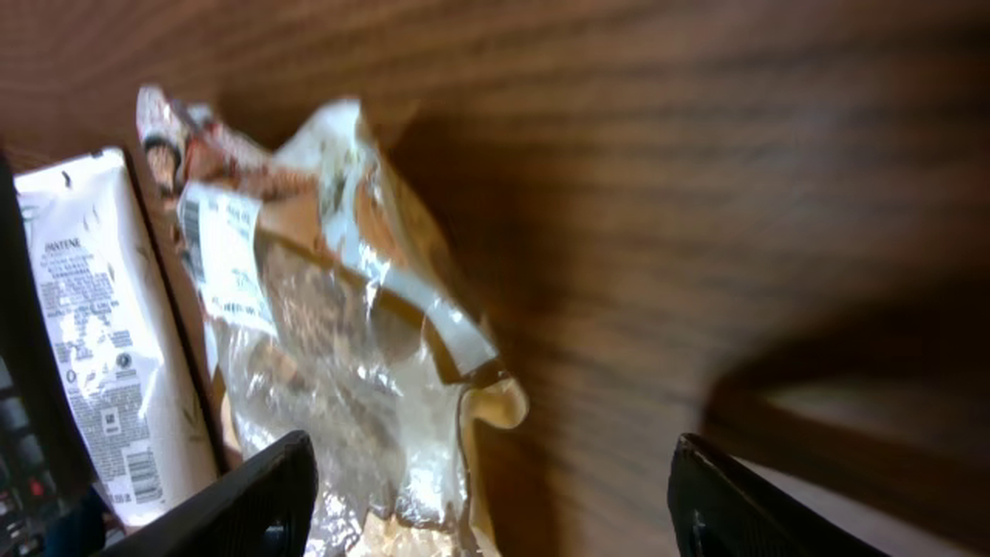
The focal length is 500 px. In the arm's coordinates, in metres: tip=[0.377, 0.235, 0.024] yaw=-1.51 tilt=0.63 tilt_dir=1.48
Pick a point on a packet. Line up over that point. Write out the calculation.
Packet: at (121, 364)
Where the gripper would land: (570, 386)
Gap right in the image ~ -0.239 m
Gap up in the image ~ -0.065 m (measured parallel to the ground, though from here the point appears above the landing spot)
Image right, in the arm's axes = (cos(yaw), sin(yaw)) = (cos(-1.51), sin(-1.51)) = (0.061, -0.998)
Image up, in the arm's axes = (-sin(yaw), cos(yaw)) = (0.998, 0.061)
Move = gap right * image right + gap up * image up = -0.239 * (0.061, -0.998) + (-0.065) * (0.998, 0.061) = (-0.079, 0.235) m
Goal = tip + move = (0.377, 0.235) + (-0.079, 0.235) = (0.298, 0.470) m
Length of the move = sqrt((-0.079)**2 + 0.235**2) = 0.248 m
Already lined up (within 0.02 m)? 0.248 >= 0.02, so no
